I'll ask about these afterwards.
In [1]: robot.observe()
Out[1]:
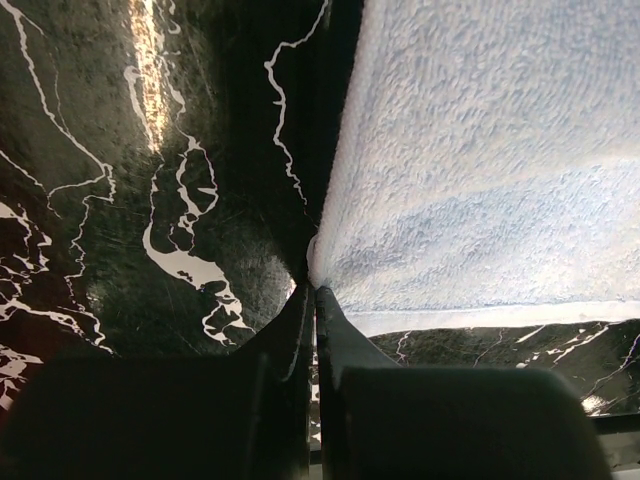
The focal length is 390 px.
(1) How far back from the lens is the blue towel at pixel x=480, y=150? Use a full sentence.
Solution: The range from the camera to the blue towel at pixel x=480, y=150 is 126 millimetres.
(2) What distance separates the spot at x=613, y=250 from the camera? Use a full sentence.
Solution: In camera coordinates, the spot at x=613, y=250 has a depth of 168 millimetres.
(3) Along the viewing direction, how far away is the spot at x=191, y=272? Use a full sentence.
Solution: The estimated depth of the spot at x=191, y=272 from the camera is 140 millimetres.
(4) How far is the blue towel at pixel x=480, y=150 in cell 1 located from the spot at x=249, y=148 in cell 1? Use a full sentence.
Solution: The spot at x=249, y=148 in cell 1 lies at a distance from the blue towel at pixel x=480, y=150 in cell 1 of about 74 millimetres.
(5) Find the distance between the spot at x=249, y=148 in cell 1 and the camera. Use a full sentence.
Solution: Looking through the camera, the spot at x=249, y=148 in cell 1 is about 110 millimetres away.
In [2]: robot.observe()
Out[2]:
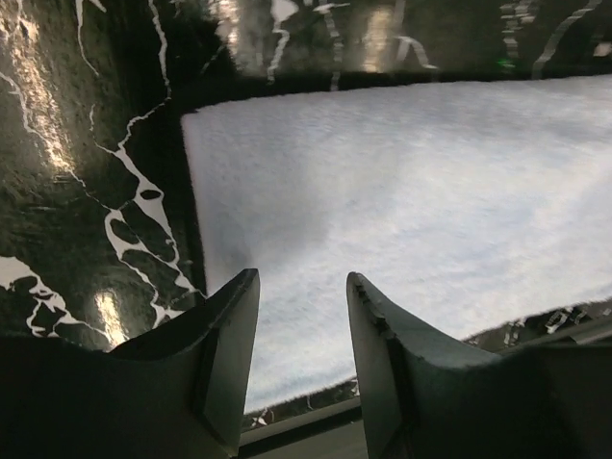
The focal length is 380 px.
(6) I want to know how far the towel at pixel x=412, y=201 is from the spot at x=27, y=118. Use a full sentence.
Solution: The towel at pixel x=412, y=201 and the spot at x=27, y=118 are 155 millimetres apart.
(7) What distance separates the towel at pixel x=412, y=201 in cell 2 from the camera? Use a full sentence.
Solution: The towel at pixel x=412, y=201 in cell 2 lies at roughly 182 millimetres from the camera.
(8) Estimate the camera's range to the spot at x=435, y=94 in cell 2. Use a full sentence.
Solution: Along the camera's viewing axis, the spot at x=435, y=94 in cell 2 is 162 millimetres out.
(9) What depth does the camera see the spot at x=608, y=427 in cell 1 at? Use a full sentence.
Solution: The scene depth at the spot at x=608, y=427 in cell 1 is 345 millimetres.
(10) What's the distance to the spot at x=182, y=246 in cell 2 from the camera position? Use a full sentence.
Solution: The estimated depth of the spot at x=182, y=246 in cell 2 from the camera is 163 millimetres.
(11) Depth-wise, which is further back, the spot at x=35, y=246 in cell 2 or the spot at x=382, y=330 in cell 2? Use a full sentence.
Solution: Ranking the spot at x=35, y=246 in cell 2 and the spot at x=382, y=330 in cell 2 by depth, the farther comes out as the spot at x=35, y=246 in cell 2.
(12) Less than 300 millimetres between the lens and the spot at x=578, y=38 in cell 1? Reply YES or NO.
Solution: YES.
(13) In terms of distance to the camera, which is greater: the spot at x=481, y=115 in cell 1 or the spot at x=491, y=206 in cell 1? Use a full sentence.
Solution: Comparing how far the spot at x=481, y=115 in cell 1 and the spot at x=491, y=206 in cell 1 are from the camera, the farther is the spot at x=491, y=206 in cell 1.
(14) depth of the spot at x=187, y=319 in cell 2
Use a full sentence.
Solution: The spot at x=187, y=319 in cell 2 has a depth from the camera of 93 millimetres.
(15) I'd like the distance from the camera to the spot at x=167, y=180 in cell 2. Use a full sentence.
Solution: The camera's distance to the spot at x=167, y=180 in cell 2 comes out to 145 millimetres.
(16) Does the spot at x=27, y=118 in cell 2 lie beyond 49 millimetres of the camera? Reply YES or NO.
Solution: YES.
